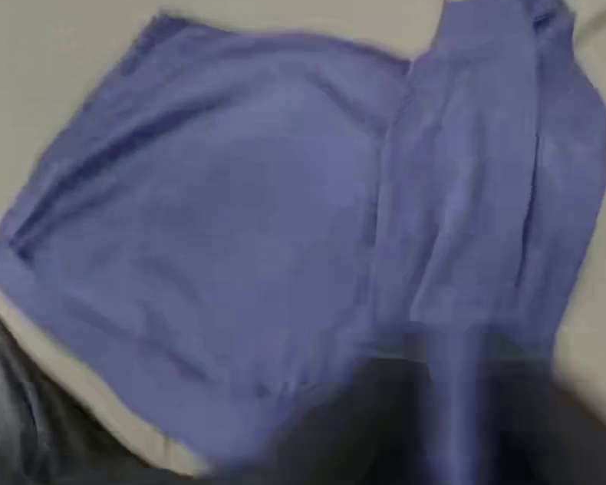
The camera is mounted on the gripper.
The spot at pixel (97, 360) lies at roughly thirteen inches from the camera.
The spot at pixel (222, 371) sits twelve inches from the camera.
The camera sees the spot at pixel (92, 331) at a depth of thirteen inches.
